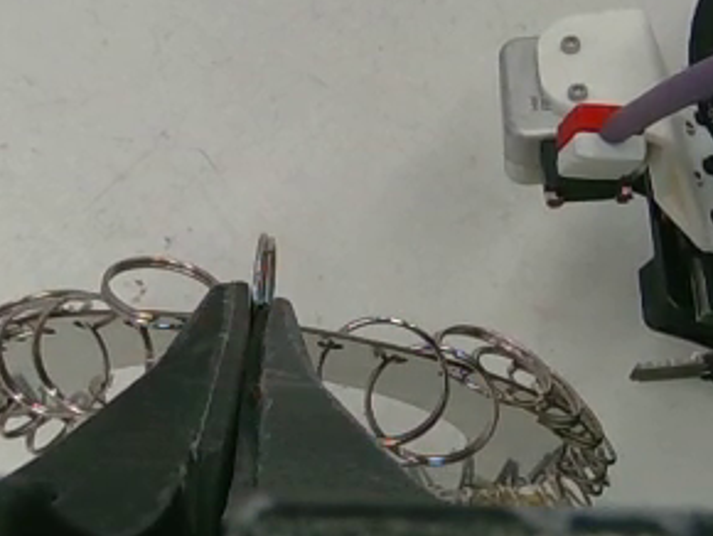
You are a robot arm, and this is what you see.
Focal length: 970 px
Operator: Tell me the distance from the viewpoint to the surface at (20, 45). In m, please.
Robot: 0.487m
Operator: what is distance of the surface at (35, 77) to the camera
In m, please.
Robot: 0.479m
Operator: Quick one: depth of the surface at (689, 212), in m?
Robot: 0.285m
Operator: From this vantage point, how far off is the surface at (483, 195), in m?
Robot: 0.450m
Operator: what is distance of the surface at (345, 116) to the camera
In m, please.
Robot: 0.467m
Operator: the depth at the surface at (202, 193), in m?
Robot: 0.452m
Operator: I want to know how far the surface at (345, 185) is from the camera. In m, please.
Robot: 0.453m
Operator: what is distance between the surface at (483, 195) and the surface at (345, 116)
In m, please.
Robot: 0.077m
